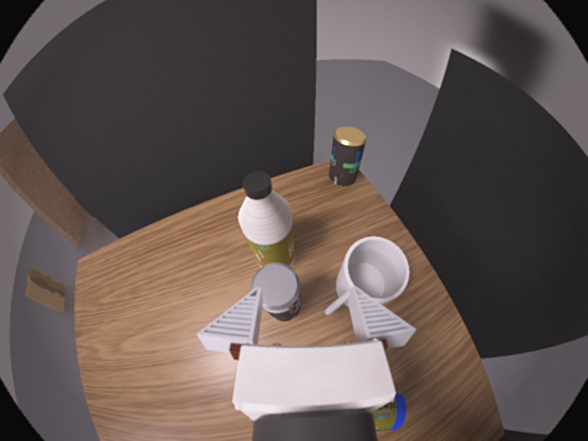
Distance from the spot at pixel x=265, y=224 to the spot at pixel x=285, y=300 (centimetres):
8.6
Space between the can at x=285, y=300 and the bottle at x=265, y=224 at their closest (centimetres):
3.2
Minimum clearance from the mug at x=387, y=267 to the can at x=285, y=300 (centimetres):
3.5
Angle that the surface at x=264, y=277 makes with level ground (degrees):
0
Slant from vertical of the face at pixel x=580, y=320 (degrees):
0
